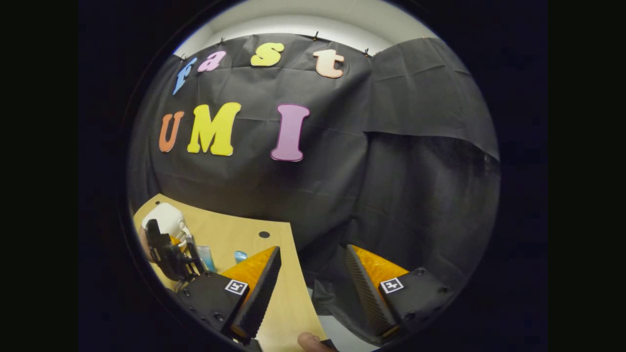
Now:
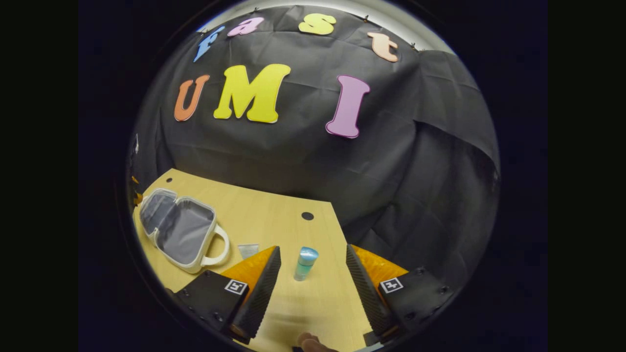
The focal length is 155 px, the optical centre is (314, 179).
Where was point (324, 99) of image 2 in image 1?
[268, 130]
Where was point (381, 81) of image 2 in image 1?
[322, 101]
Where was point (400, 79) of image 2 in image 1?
[345, 93]
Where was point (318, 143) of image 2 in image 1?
[266, 169]
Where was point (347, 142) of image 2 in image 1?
[295, 164]
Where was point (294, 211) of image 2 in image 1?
[253, 231]
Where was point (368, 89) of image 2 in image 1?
[307, 112]
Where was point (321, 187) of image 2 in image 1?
[277, 209]
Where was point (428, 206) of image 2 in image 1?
[390, 215]
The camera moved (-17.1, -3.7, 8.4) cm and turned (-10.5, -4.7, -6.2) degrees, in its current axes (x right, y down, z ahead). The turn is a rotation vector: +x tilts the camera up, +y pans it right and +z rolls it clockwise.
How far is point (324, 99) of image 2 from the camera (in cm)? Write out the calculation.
Match in image 1: (268, 130)
Lens distortion: too large to triangulate
Depth by eye ≈ 56.9 cm
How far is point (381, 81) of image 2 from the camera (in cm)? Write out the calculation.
Match in image 1: (322, 101)
Lens distortion: too large to triangulate
Depth by eye ≈ 55.3 cm
